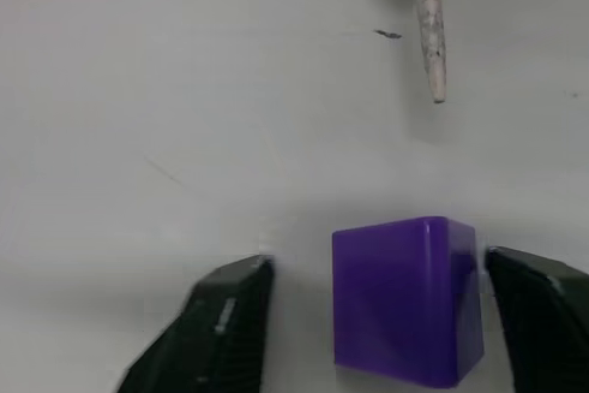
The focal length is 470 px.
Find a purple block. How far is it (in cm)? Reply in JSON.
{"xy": [406, 295], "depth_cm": 8.6}
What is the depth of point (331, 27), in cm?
10.9
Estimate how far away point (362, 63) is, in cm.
10.9
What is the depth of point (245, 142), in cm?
10.6
